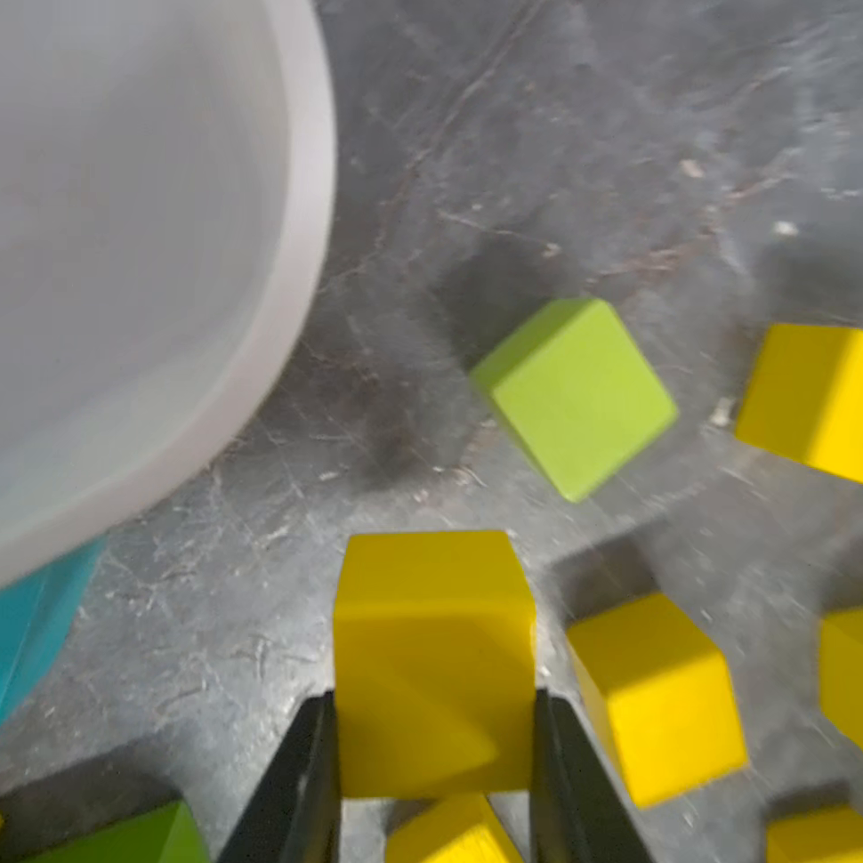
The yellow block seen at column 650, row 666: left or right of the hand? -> right
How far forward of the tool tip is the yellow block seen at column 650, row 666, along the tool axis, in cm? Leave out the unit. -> 3.6
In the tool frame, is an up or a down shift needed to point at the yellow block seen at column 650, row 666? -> down
